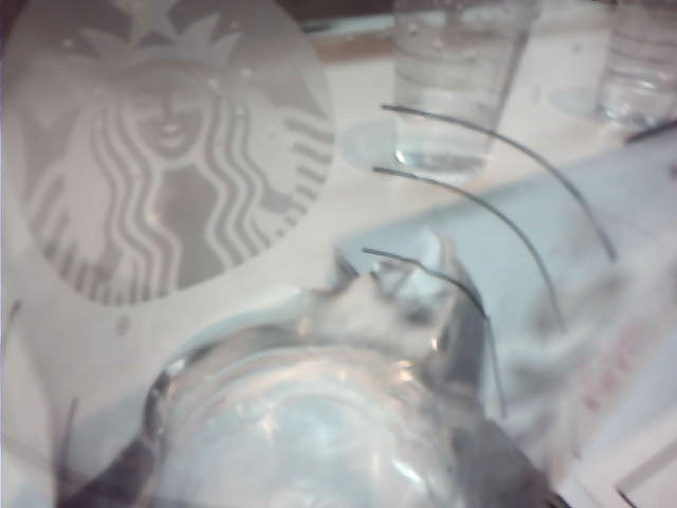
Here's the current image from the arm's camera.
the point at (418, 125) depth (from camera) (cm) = 29
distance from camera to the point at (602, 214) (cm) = 25
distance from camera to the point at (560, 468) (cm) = 13
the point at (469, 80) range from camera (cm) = 26
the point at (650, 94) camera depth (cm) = 37
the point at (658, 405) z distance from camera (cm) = 15
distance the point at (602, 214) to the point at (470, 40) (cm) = 11
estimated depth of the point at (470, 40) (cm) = 25
